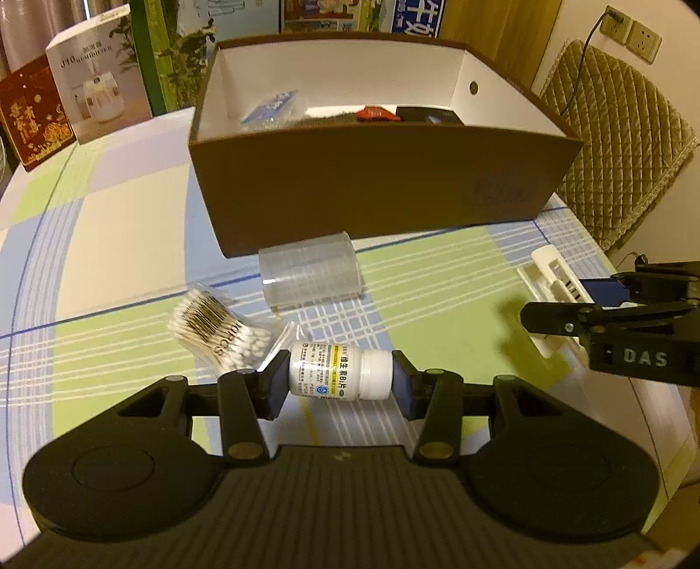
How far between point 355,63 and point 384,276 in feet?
0.96

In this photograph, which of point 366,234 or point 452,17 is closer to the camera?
point 366,234

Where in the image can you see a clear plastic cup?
(310, 273)

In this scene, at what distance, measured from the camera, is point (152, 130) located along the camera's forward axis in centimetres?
37.4

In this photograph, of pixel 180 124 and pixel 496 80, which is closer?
pixel 496 80

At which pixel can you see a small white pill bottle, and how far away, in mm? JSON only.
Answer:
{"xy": [339, 371], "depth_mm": 134}

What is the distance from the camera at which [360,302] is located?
0.847 ft

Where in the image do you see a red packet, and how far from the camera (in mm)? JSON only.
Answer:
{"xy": [377, 114], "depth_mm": 342}

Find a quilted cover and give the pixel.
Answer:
(621, 145)

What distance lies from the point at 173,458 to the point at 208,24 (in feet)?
1.56

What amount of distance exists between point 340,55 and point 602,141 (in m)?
0.66

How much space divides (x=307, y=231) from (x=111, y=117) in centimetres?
38.2

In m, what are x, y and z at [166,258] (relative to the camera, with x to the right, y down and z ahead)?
(-0.158, -0.018, 0.264)

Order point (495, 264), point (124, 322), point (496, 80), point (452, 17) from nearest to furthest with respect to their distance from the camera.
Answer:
point (124, 322), point (495, 264), point (496, 80), point (452, 17)

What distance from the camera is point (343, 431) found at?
20.0 cm

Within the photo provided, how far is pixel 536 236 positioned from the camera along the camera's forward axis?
1.038 ft

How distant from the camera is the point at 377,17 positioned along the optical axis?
1.314 ft

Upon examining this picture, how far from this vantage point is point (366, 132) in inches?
7.50

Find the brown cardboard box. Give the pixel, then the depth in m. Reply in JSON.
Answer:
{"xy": [376, 184], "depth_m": 0.233}

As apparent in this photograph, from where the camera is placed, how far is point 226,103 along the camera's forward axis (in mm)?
367

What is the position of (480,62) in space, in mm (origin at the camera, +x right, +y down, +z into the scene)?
(188, -291, 342)

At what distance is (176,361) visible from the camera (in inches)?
8.53
